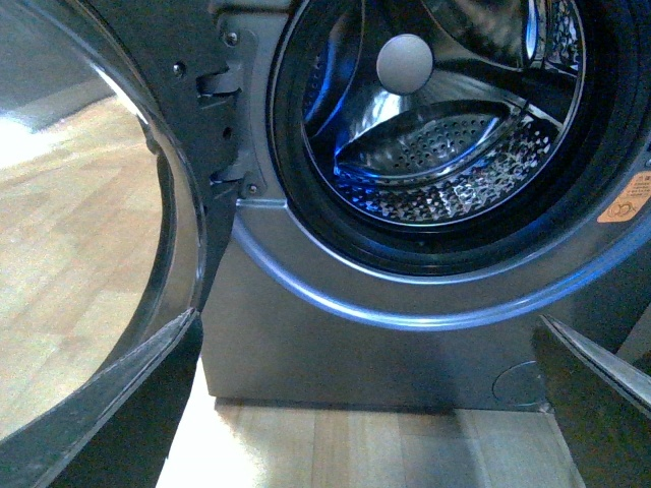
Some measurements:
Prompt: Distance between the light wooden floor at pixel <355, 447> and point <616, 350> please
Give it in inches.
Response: roughly 16 in

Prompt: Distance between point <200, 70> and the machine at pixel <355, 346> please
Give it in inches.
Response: roughly 16 in

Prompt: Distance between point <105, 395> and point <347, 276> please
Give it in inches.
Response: roughly 18 in

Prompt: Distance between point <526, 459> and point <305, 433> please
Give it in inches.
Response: roughly 13 in

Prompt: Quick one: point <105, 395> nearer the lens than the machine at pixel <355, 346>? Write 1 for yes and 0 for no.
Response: 1

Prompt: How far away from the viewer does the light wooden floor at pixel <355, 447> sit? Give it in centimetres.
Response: roughly 62 cm

